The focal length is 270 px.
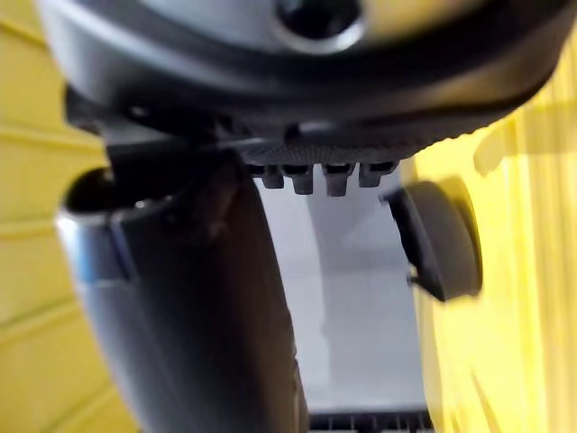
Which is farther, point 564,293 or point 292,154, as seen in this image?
point 564,293

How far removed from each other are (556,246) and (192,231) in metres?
0.201

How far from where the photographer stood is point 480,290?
0.218m

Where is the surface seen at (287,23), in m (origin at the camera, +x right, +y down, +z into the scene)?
(-0.001, -0.032, 0.044)

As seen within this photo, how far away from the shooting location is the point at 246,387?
62 millimetres

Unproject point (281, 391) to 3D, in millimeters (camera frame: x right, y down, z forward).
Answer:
(-3, 47, 75)

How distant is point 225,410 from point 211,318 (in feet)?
0.077

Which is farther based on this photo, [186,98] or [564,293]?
[564,293]

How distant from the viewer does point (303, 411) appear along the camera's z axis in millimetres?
99

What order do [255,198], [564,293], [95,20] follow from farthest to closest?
[564,293], [255,198], [95,20]

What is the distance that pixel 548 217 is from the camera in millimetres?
154

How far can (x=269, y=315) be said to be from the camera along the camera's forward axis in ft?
0.228

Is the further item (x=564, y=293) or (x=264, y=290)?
(x=564, y=293)

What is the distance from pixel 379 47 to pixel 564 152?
16.5 cm

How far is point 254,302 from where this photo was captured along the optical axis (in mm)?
64

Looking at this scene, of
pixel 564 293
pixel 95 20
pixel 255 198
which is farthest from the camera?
pixel 564 293

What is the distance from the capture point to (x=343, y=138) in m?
0.063

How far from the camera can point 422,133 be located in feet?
0.201

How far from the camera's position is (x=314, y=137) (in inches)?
2.45

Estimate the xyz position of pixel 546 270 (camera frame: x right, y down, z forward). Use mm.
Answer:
(149, 29, 159)

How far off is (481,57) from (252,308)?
67 mm

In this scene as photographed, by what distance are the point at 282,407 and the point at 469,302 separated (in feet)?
0.772

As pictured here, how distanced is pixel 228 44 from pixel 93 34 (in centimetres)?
2.3
